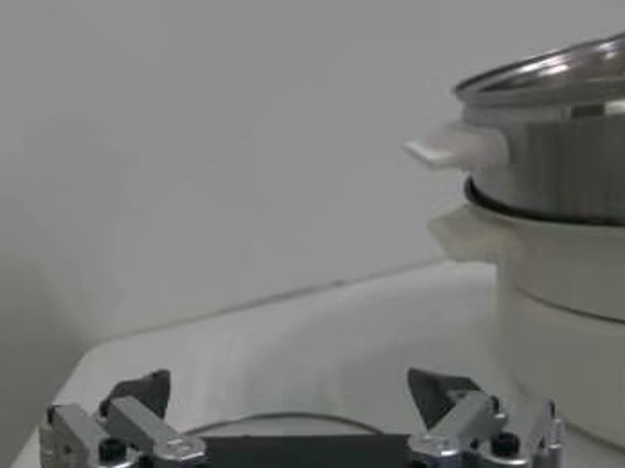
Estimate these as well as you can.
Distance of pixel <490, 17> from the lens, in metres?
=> 0.661 metres.
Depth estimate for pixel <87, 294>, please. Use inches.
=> Somewhere near 27.8 inches.
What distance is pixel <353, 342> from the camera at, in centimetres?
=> Its depth is about 57.6 centimetres.
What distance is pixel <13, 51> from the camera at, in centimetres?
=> 62.3 centimetres.
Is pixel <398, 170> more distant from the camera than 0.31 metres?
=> Yes
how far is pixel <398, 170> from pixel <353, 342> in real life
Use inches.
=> Just about 8.8 inches.
